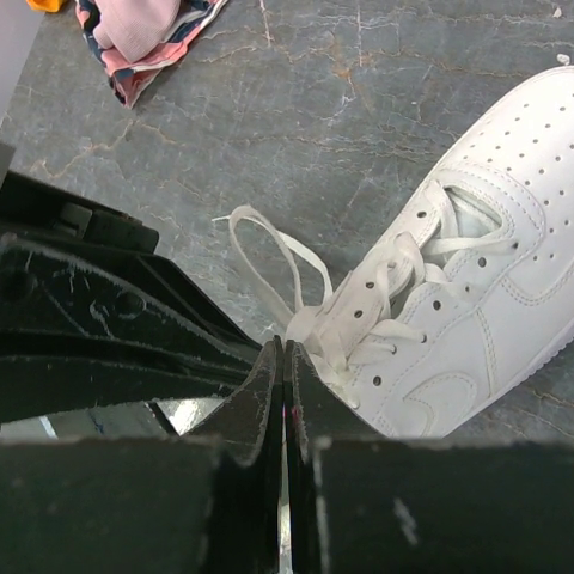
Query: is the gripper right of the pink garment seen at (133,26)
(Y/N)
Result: Y
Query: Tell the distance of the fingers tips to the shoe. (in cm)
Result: 10.6 cm
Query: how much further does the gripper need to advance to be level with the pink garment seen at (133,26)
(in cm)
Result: 35.5 cm
